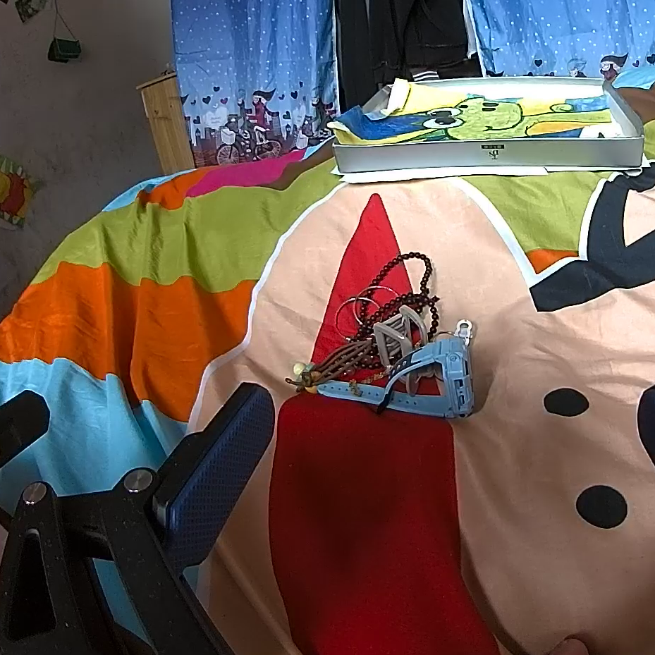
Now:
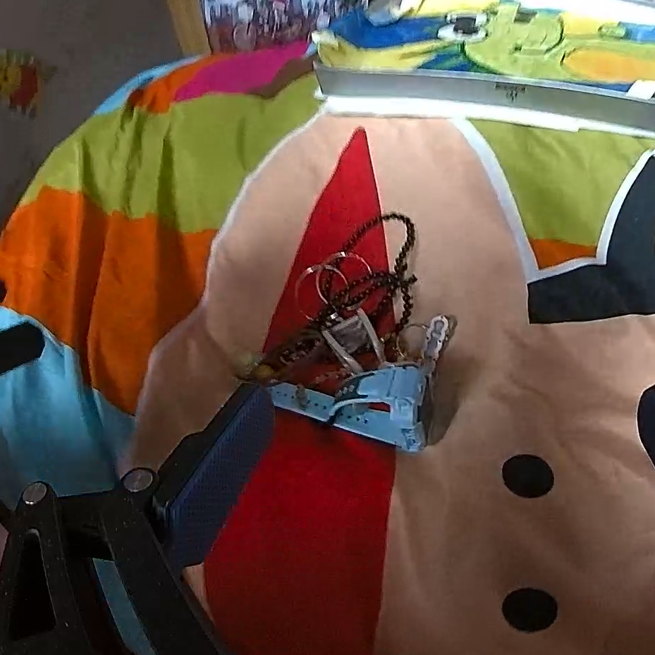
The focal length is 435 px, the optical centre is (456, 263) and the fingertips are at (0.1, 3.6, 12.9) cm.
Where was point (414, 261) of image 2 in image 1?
[434, 285]
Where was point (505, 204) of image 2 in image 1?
[501, 232]
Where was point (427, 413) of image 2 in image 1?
[468, 389]
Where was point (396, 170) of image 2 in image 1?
[409, 221]
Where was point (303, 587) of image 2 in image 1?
[381, 538]
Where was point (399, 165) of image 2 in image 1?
[410, 217]
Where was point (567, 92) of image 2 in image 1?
[536, 142]
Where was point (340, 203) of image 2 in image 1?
[365, 250]
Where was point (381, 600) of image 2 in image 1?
[461, 531]
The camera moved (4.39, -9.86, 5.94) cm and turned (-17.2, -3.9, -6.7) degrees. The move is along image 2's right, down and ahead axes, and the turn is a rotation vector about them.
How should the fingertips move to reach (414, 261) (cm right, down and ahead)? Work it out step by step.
Match in image 1: (434, 285)
Lens distortion: small
With the camera's turn undone = (434, 285) rotated by (17.2, 3.9, 6.7) degrees = (469, 151)
Disparity in y = 151 - 261 = -110 px
Pixels from centre = 151 - 263 = -112 px
Depth = (focal length * move down - pixels from centre * move ahead) / disparity = (435 * (-9.86) - (-112) * 5.94) / (-110) = (-4289.1 - (-665.28)) / (-110) = -3623.82 / (-110) = 32.9 cm
Right of the camera = (x - centre x) * depth / focal length = (414 - 456) * 32.9 / 435 = -3.2 cm
Down from the camera = (y - centre y) * depth / focal length = (261 - 263) * 32.9 / 435 = -0.2 cm
From the fingertips = (right, down, depth) - fingertips = (-3.2, -0.2, 32.9) - (0.1, 3.6, 12.9) = (-3.3, -3.8, 20.0) cm
Between the fingers? no
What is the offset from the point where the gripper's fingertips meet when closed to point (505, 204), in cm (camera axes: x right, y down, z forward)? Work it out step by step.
Match in image 1: (501, 232)
Lens distortion: small
With the camera's turn undone = (501, 232) rotated by (17.2, 3.9, 6.7) degrees = (547, 101)
Disparity in y = 101 - 204 = -103 px
Pixels from centre = 101 - 263 = -162 px
Depth = (focal length * move down - pixels from centre * move ahead) / disparity = (435 * (-9.86) - (-162) * 5.94) / (-103) = (-4289.1 - (-962.28)) / (-103) = -3326.82 / (-103) = 32.3 cm
Right of the camera = (x - centre x) * depth / focal length = (505 - 456) * 32.3 / 435 = 3.6 cm
Down from the camera = (y - centre y) * depth / focal length = (204 - 263) * 32.3 / 435 = -4.4 cm
From the fingertips = (right, down, depth) - fingertips = (3.6, -4.4, 32.3) - (0.1, 3.6, 12.9) = (3.5, -8.0, 19.4) cm
Between the fingers? no
